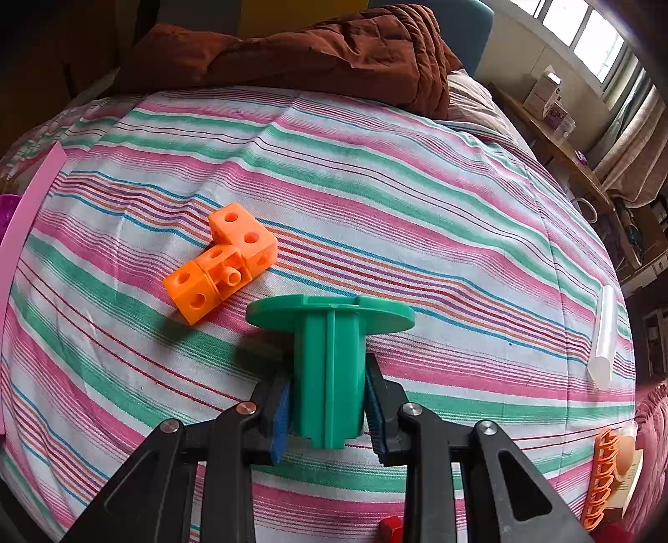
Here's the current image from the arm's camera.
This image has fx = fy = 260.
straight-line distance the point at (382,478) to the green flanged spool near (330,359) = 7 centimeters
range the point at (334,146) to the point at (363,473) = 23 centimeters
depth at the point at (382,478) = 10 centimeters
